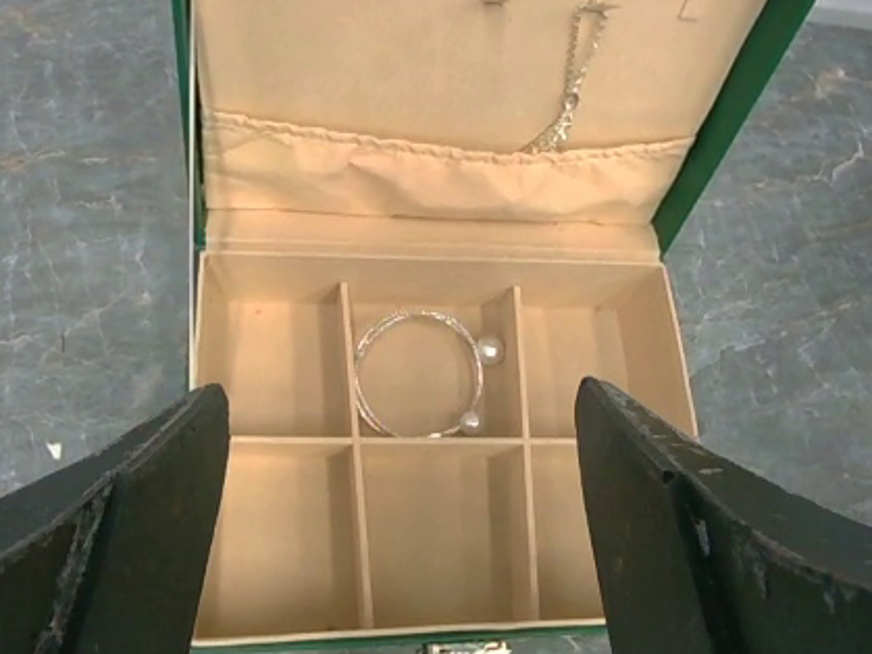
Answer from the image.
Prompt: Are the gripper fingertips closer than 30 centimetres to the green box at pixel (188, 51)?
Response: Yes

